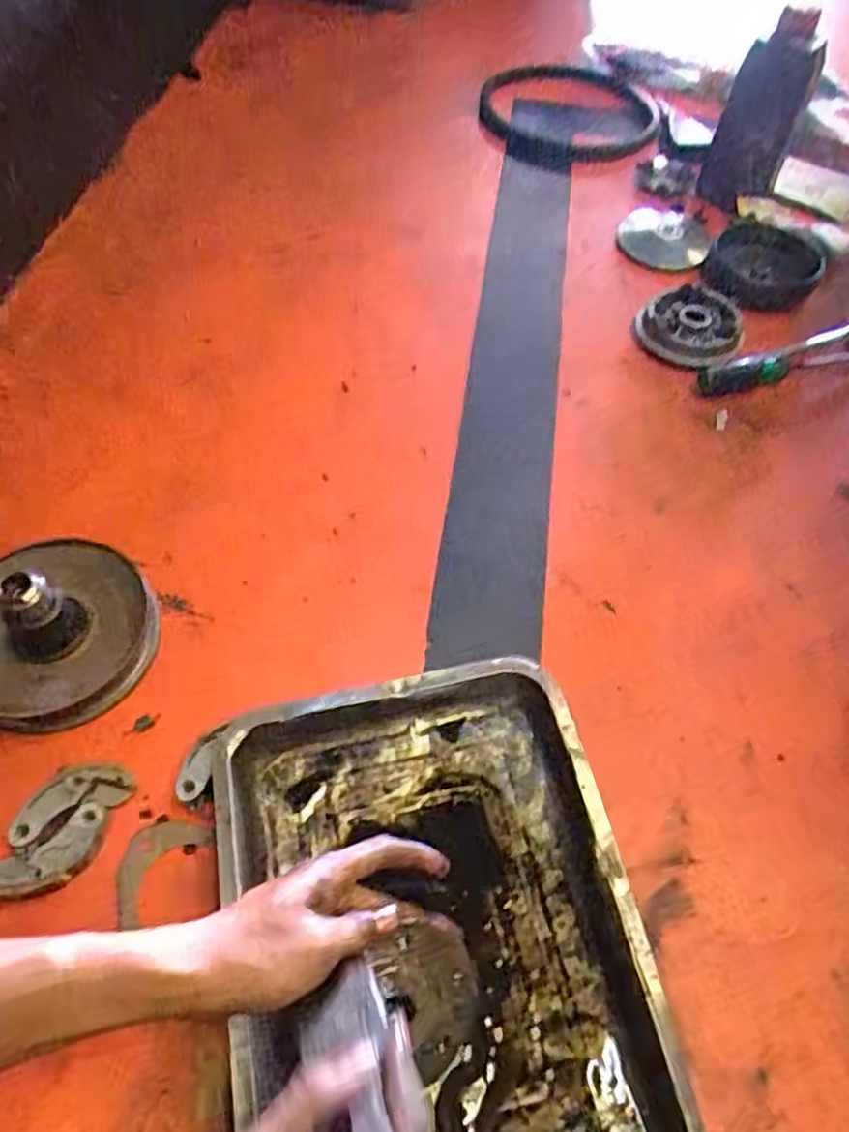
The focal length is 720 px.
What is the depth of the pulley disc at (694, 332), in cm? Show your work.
Endpoints: (632, 328), (743, 328)
Real size ≈ 12.9 cm
Size in pixels = 743 − 632 = 111 px
Distance = focal length × real size / size in pixels = 720 × 12.9 / 111 = 83.7 cm
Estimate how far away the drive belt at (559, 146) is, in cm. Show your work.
Endpoints: (478, 116), (660, 116)
Real size ≈ 30.2 cm
Size in pixels = 660 − 478 = 182 px
Distance = focal length × real size / size in pixels = 720 × 30.2 / 182 = 119.5 cm
